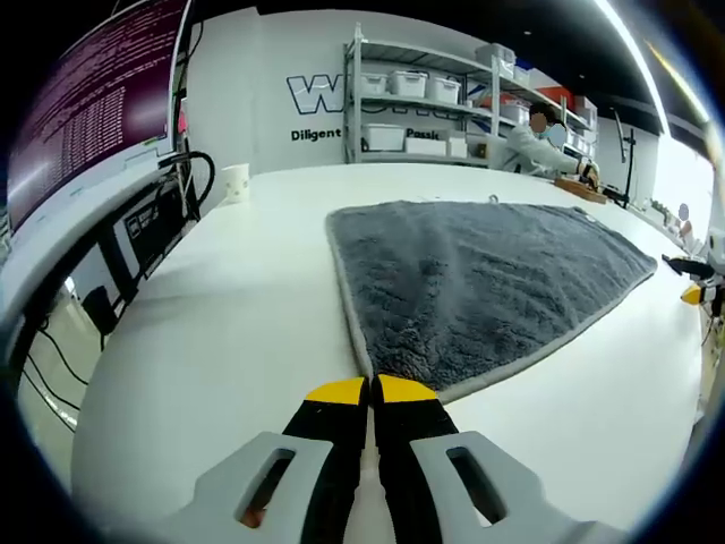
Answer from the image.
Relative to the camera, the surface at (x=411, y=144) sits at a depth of 2.1 m.
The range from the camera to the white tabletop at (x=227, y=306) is 0.2 m.
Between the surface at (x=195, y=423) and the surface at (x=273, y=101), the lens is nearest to the surface at (x=195, y=423).
